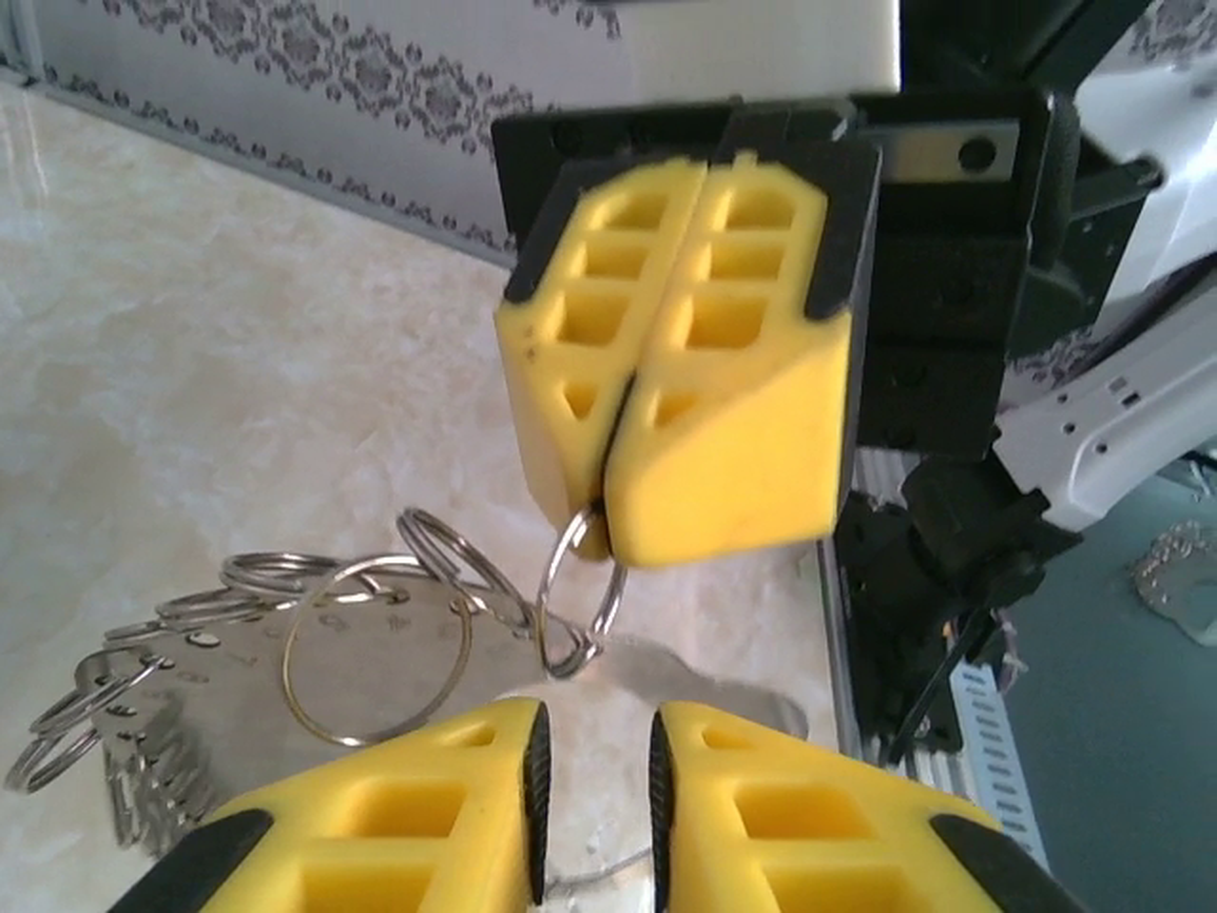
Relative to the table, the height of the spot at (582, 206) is 12.0 inches.
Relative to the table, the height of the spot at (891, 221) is 12.3 inches.
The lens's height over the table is 14.3 inches.
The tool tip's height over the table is 10.9 inches.
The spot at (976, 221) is 12.5 inches above the table.
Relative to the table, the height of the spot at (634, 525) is 11.7 inches.
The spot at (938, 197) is 12.6 inches above the table.
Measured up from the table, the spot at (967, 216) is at 12.5 inches.
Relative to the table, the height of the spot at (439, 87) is 3.2 inches.
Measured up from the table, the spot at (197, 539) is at 0.0 inches.
